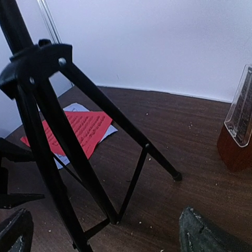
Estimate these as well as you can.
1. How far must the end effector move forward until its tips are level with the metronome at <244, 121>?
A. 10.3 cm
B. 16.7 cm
B
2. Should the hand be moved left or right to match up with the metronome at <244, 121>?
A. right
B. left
A
